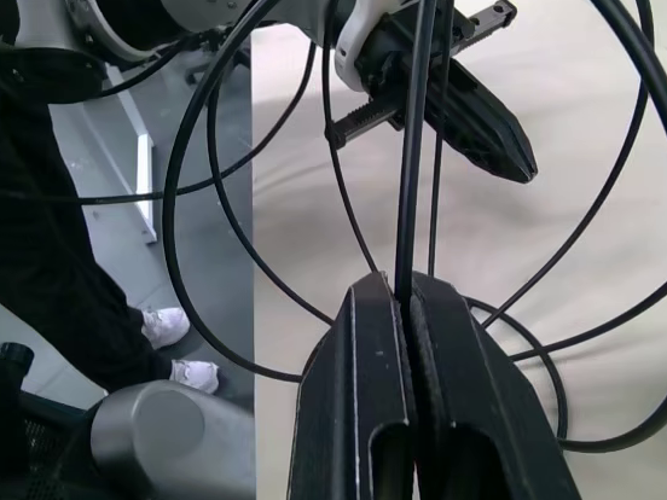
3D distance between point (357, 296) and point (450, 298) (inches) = 0.6
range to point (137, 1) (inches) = 9.9
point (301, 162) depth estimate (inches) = 15.4
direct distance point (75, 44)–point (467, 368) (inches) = 11.3
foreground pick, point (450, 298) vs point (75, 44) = point (450, 298)
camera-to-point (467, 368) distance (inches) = 2.5
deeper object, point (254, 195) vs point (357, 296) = point (254, 195)
